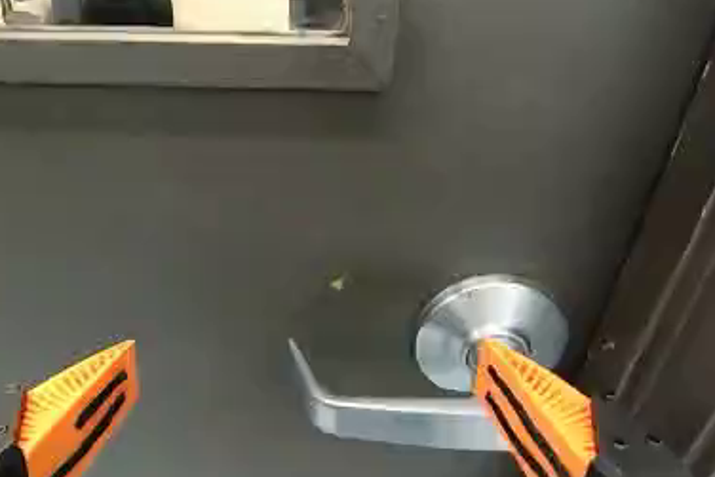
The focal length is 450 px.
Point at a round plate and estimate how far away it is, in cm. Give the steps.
Location: (480, 308)
Edge pixels: (415, 349), (558, 309)
Span in the image = √((558 − 415)² + (349 − 309)²) = 148 px
Physical span ≈ 8.2 cm
Distance = focal length × physical span / span in the image = 450 × 8.2 / 148 = 24.9 cm
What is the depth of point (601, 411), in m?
0.13
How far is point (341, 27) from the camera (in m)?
0.20
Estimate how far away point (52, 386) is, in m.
0.14
